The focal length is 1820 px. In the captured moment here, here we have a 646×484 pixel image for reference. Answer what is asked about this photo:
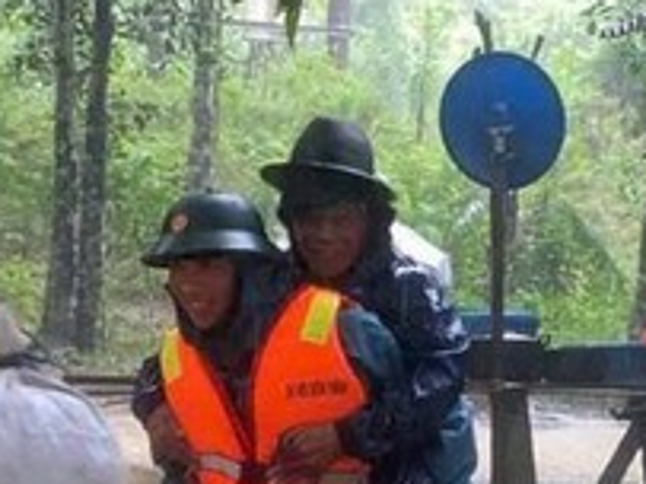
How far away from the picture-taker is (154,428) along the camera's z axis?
451 cm

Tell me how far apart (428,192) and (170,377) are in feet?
60.8

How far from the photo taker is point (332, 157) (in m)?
4.43

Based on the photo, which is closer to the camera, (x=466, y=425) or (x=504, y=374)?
(x=466, y=425)

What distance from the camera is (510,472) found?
10.3 meters

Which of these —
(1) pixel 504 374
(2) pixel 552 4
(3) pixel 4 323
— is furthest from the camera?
(2) pixel 552 4

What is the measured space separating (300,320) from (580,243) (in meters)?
17.7

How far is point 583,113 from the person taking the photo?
26.1 m

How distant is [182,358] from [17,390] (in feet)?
5.61

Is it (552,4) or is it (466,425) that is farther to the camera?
(552,4)

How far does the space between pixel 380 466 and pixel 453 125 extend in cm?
638

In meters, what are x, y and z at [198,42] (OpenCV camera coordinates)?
(-1.24, -1.98, 18.20)

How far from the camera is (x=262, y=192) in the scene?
22910 mm

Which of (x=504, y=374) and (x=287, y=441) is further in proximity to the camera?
(x=504, y=374)

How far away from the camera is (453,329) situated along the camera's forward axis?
14.6 ft

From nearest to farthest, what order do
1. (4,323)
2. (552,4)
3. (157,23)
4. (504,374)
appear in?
(4,323)
(504,374)
(157,23)
(552,4)

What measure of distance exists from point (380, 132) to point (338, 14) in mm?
4000

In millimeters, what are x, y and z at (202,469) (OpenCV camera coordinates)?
(-298, 561, 4454)

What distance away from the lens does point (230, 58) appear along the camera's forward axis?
73.0ft

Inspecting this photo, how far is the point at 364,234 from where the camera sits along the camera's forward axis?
14.7 feet

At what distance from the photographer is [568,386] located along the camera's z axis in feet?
34.7

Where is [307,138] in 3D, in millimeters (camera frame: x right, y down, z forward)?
(-39, -252, 4449)

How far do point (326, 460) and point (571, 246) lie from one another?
17547 millimetres
